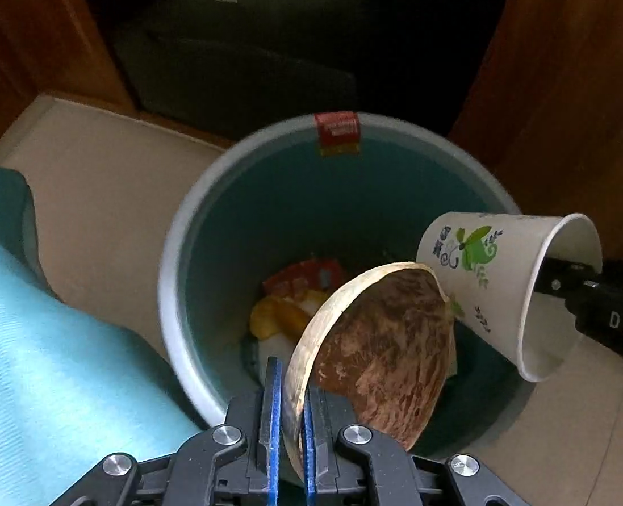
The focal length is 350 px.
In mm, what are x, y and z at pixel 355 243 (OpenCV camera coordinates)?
(46, -10, 360)

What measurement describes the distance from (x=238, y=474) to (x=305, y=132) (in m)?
0.207

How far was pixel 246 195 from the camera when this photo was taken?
0.767 feet

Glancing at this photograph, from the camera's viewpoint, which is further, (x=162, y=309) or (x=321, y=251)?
(x=321, y=251)

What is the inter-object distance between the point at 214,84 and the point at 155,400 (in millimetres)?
504

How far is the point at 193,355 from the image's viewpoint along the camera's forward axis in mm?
158

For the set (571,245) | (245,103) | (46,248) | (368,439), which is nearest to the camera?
(368,439)

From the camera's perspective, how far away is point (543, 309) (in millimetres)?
157

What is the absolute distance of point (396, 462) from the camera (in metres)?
0.064

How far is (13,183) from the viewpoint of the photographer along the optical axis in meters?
0.296

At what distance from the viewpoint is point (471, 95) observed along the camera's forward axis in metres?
0.313

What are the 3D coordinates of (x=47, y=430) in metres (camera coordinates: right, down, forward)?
(-0.100, 0.066, 0.092)

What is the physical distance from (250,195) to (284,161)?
33 millimetres

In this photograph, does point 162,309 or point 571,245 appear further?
point 162,309

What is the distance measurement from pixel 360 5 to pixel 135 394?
1.209ft

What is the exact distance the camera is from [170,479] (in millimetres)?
55

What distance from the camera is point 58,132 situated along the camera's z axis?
72.5 centimetres

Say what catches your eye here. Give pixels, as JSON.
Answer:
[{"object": "coconut shell", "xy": [383, 349]}]
